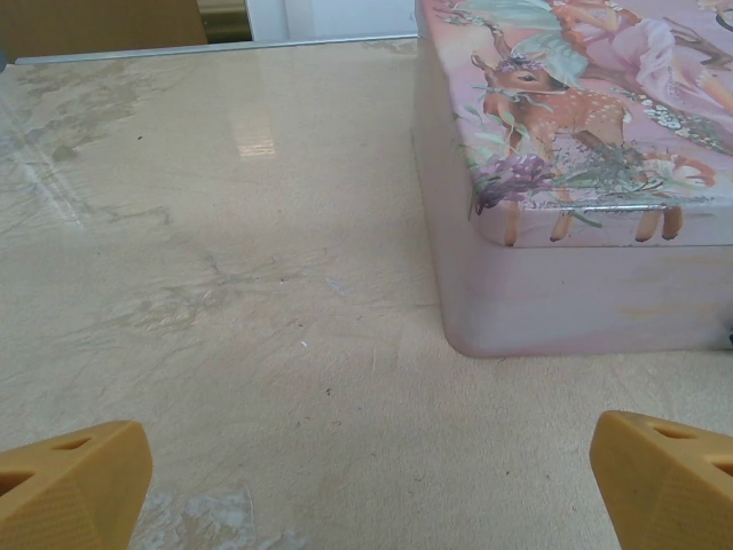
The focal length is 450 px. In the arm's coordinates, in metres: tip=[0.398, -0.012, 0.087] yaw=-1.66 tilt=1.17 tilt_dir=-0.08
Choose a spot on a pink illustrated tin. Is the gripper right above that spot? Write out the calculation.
Pink illustrated tin: at (574, 119)
Where the gripper would land: (370, 517)
Gap right in the image: about 0.068 m
Gap up in the image: about 0.096 m
Image right, in the arm's axes = (cos(yaw), sin(yaw)) = (cos(-1.66), sin(-1.66)) = (-0.089, -0.996)
Image up, in the arm's axes = (-sin(yaw), cos(yaw)) = (0.996, -0.089)
Move = gap right * image right + gap up * image up = 0.068 * (-0.089, -0.996) + 0.096 * (0.996, -0.089) = (0.090, -0.076) m
Goal = tip + move = (0.398, -0.012) + (0.090, -0.076) = (0.488, -0.088) m
Length of the move = sqrt(0.090^2 + (-0.076)^2) = 0.118 m
Lined up (within 0.02 m)? 0.118 >= 0.02, so no
